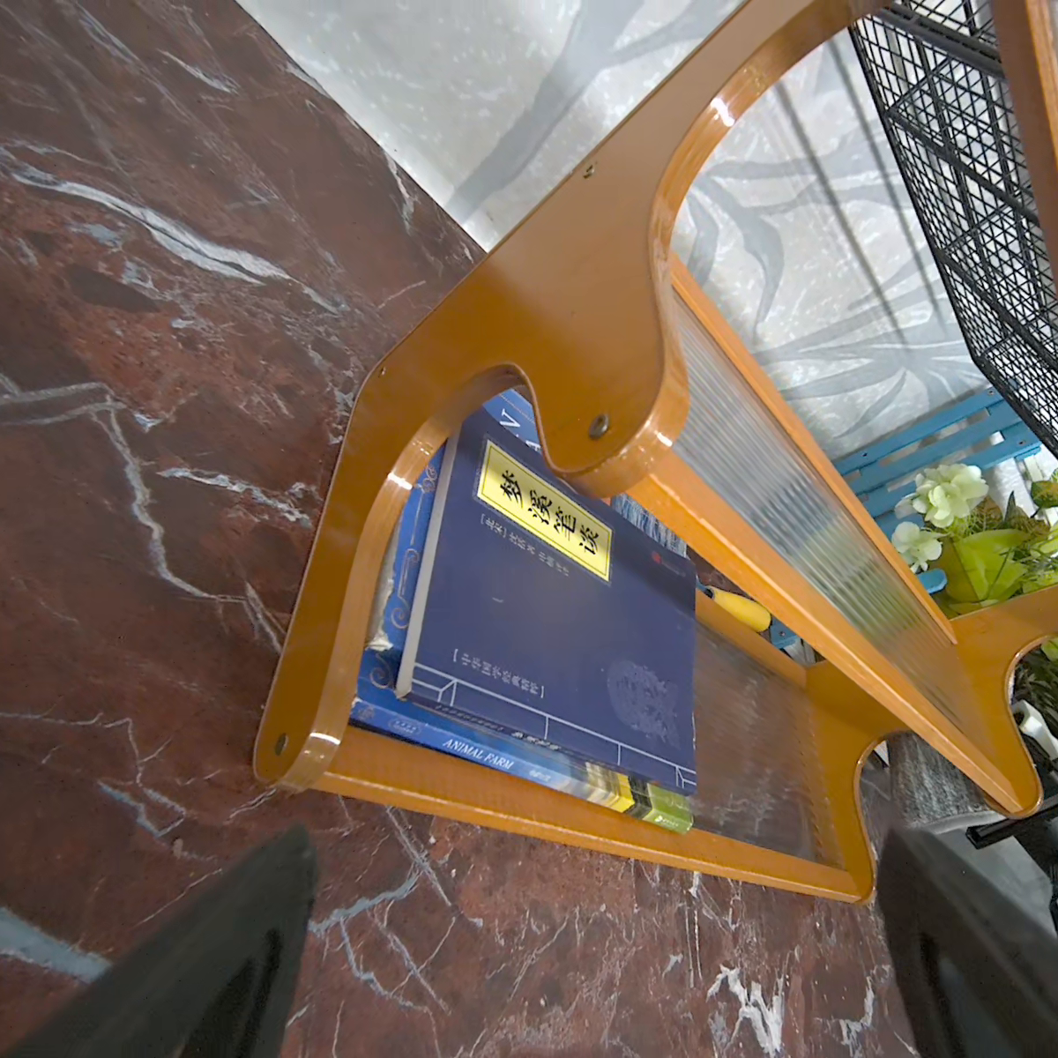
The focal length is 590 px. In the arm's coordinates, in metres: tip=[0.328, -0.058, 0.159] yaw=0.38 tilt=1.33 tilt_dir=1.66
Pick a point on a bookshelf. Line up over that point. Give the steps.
Bookshelf: at (578, 317)
Where the gripper would land: (196, 962)
Offset right in the picture ≈ -0.014 m (measured parallel to the ground, though from here the point appears right of the landing spot)
Offset up in the picture ≈ 0.130 m
Picture right, in the arm's axes = (cos(yaw), sin(yaw)) = (cos(0.38), sin(0.38)) = (0.929, 0.371)
Picture up, in the arm's axes = (-sin(yaw), cos(yaw)) = (-0.371, 0.929)
Move = offset right × picture right + offset up × picture up = -0.014 × (0.929, 0.371) + 0.130 × (-0.371, 0.929) = (-0.061, 0.116) m
Target = tip + move = (0.328, -0.058) + (-0.061, 0.116) = (0.267, 0.058) m
Length of the move = √((-0.061)² + 0.116²) = 0.131 m
Lined up before the move (within 0.02 m)? 0.131 ≥ 0.02, so no
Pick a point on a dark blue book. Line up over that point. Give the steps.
Dark blue book: at (549, 637)
Where the gripper would land: (196, 962)
Offset right in the picture ≈ 0.083 m
Offset up in the picture ≈ 0.118 m
Picture right, in the arm's axes = (cos(yaw), sin(yaw)) = (cos(0.38), sin(0.38)) = (0.929, 0.371)
Picture up, in the arm's axes = (-sin(yaw), cos(yaw)) = (-0.371, 0.929)
Move = offset right × picture right + offset up × picture up = 0.083 × (0.929, 0.371) + 0.118 × (-0.371, 0.929) = (0.033, 0.140) m
Target = tip + move = (0.328, -0.058) + (0.033, 0.140) = (0.361, 0.082) m
Length of the move = √(0.033² + 0.140²) = 0.144 m
Lined up before the move (within 0.02 m)? 0.144 ≥ 0.02, so no
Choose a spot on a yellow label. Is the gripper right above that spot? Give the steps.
Yellow label: at (514, 490)
Where the gripper would land: (196, 962)
Offset right in the picture ≈ 0.047 m
Offset up in the picture ≈ 0.173 m
Picture right, in the arm's axes = (cos(yaw), sin(yaw)) = (cos(0.38), sin(0.38)) = (0.929, 0.371)
Picture up, in the arm's axes = (-sin(yaw), cos(yaw)) = (-0.371, 0.929)
Move = offset right × picture right + offset up × picture up = 0.047 × (0.929, 0.371) + 0.173 × (-0.371, 0.929) = (-0.021, 0.178) m
Target = tip + move = (0.328, -0.058) + (-0.021, 0.178) = (0.307, 0.120) m
Length of the move = √((-0.021)² + 0.178²) = 0.179 m
Lined up (within 0.02 m)? 0.179 ≥ 0.02, so no
